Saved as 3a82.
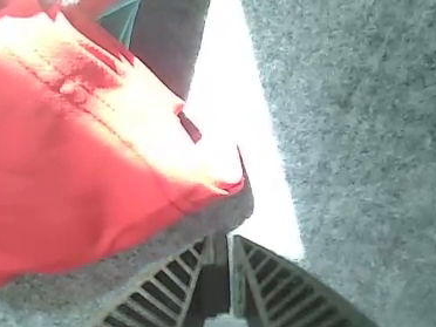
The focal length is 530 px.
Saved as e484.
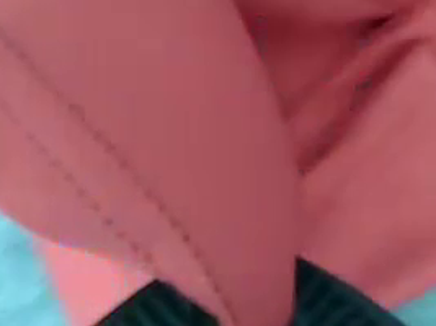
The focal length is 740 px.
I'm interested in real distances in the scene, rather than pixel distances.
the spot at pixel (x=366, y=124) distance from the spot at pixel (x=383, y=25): 29mm
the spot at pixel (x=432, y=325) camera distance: 236mm
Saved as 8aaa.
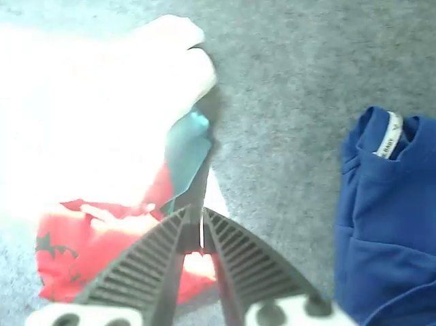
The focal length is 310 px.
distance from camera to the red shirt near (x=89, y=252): 243mm
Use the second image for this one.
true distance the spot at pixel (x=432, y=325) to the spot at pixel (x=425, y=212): 51mm
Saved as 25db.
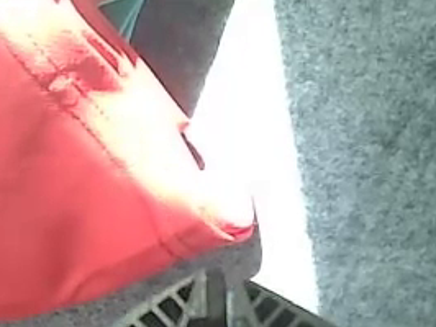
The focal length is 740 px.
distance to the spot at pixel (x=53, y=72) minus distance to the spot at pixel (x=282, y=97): -62mm
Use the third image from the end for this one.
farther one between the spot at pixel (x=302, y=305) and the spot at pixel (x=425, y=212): the spot at pixel (x=425, y=212)
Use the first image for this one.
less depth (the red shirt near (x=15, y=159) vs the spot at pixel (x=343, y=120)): the red shirt near (x=15, y=159)
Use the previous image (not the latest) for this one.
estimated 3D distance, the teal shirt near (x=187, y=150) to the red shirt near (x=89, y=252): 118mm
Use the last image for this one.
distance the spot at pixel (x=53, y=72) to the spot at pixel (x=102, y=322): 110mm
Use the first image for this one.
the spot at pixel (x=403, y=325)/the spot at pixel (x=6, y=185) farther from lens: the spot at pixel (x=403, y=325)
